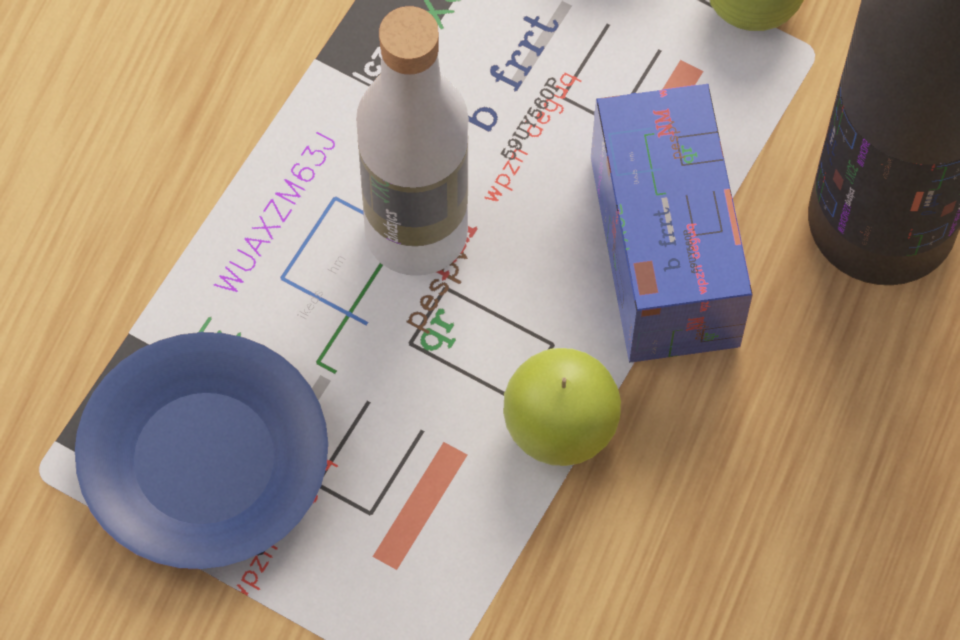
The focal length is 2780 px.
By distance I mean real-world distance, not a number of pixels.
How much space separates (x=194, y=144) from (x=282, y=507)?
23.9 centimetres

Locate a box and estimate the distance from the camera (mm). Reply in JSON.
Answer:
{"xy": [670, 223], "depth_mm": 1533}

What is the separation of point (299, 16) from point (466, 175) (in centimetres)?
19.8

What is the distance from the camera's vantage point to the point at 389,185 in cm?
150.1

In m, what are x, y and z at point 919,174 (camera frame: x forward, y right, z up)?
(1.471, 0.232, 0.077)

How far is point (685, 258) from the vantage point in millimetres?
1525

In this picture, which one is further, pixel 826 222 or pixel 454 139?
pixel 826 222

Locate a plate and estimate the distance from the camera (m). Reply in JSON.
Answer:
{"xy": [201, 450], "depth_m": 1.554}

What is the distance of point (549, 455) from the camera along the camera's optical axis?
1520 millimetres

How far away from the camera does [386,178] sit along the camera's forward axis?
4.903ft

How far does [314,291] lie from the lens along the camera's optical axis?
1598 millimetres

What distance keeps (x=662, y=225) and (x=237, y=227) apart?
0.255 metres

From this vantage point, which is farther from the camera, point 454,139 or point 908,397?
point 908,397

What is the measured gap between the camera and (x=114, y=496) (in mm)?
1534

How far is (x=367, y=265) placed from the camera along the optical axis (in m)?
1.605

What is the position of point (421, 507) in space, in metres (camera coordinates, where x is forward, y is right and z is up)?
(1.546, -0.033, -0.104)

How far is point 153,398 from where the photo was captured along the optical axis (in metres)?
1.563

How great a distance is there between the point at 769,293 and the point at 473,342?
0.173m
